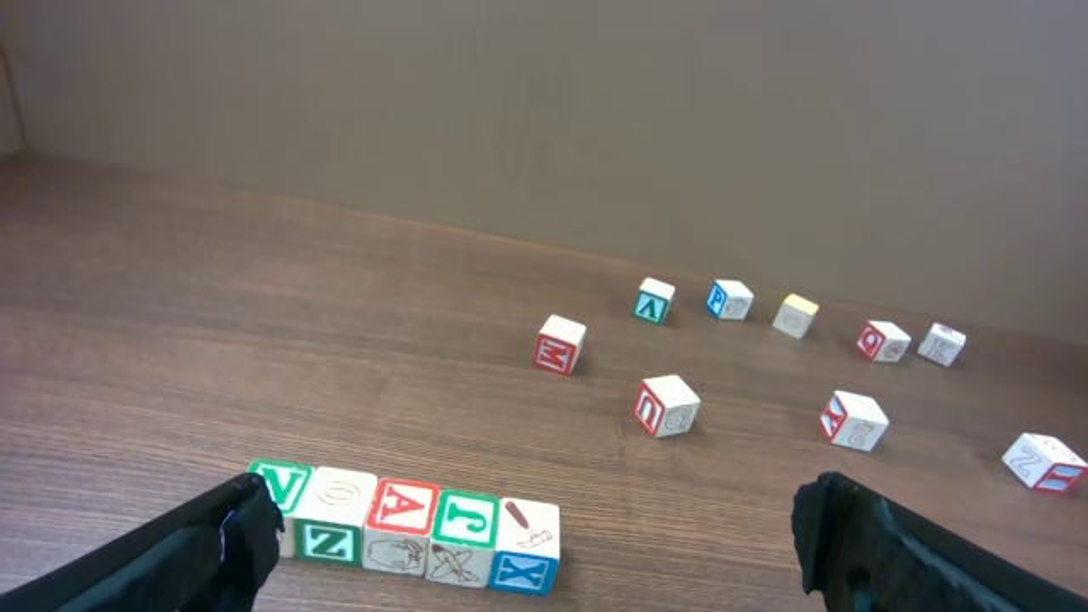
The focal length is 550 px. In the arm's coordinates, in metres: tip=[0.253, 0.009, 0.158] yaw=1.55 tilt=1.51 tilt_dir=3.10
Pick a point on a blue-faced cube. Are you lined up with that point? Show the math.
Blue-faced cube: pixel (527, 553)
Spot straight below the gripper: below the picture
Offset right in the picture ≈ 0.021 m
Offset up in the picture ≈ 0.094 m
Picture right, in the arm's axes = (cos(yaw), sin(yaw)) = (cos(1.55), sin(1.55)) = (0.021, 1.000)
Picture up, in the arm's axes = (-sin(yaw), cos(yaw)) = (-1.000, 0.021)
Move = offset right · picture right + offset up · picture up = 0.021 · (0.021, 1.000) + 0.094 · (-1.000, 0.021) = (-0.094, 0.023) m
Goal = tip + move = (0.253, 0.009) + (-0.094, 0.023) = (0.159, 0.032) m
Distance to move = √((-0.094)² + 0.023²) = 0.097 m
Lined up (within 0.02 m)? 0.097 ≥ 0.02, so no
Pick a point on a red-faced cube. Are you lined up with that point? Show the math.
Red-faced cube: pixel (561, 337)
Spot straight below the gripper: below the picture
Offset right in the picture ≈ 0.042 m
Offset up in the picture ≈ 0.278 m
Picture right, in the arm's axes = (cos(yaw), sin(yaw)) = (cos(1.55), sin(1.55)) = (0.021, 1.000)
Picture up, in the arm's axes = (-sin(yaw), cos(yaw)) = (-1.000, 0.021)
Move = offset right · picture right + offset up · picture up = 0.042 · (0.021, 1.000) + 0.278 · (-1.000, 0.021) = (-0.277, 0.048) m
Goal = tip + move = (0.253, 0.009) + (-0.277, 0.048) = (-0.024, 0.057) m
Distance to move = √((-0.277)² + 0.048²) = 0.281 m
Lined up (within 0.02 m)? 0.281 ≥ 0.02, so no
